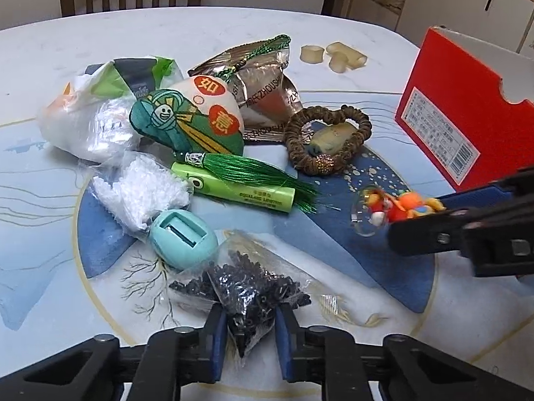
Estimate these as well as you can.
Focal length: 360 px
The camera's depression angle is 45 degrees.
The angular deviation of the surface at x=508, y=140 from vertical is 0 degrees.
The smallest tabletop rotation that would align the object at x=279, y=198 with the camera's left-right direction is 8 degrees.
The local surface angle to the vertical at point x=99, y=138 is 48 degrees.
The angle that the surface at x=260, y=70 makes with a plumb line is 60 degrees.
